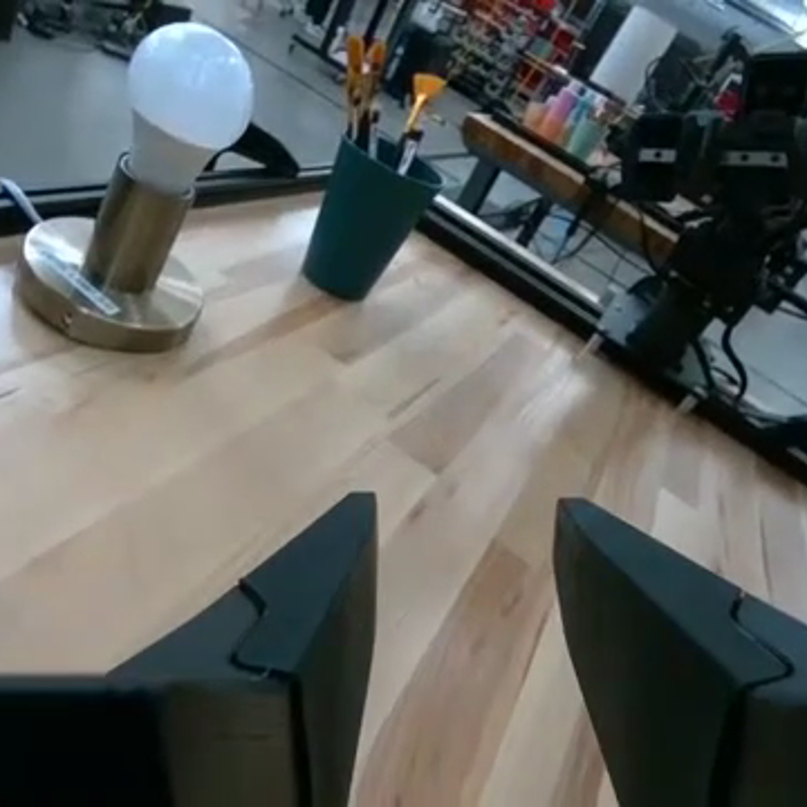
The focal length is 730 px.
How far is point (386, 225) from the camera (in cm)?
50.7
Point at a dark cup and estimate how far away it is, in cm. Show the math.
Pixel: (375, 200)
Endpoints: (326, 197), (400, 243)
Size in the image = √((400 − 326)² + (243 − 197)²) = 87 px
True size ≈ 6.1 cm
Distance = focal length × true size ÷ size in the image = 730 × 6.1 ÷ 87 = 51.2 cm
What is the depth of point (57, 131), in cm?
246.5
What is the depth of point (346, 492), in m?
0.339
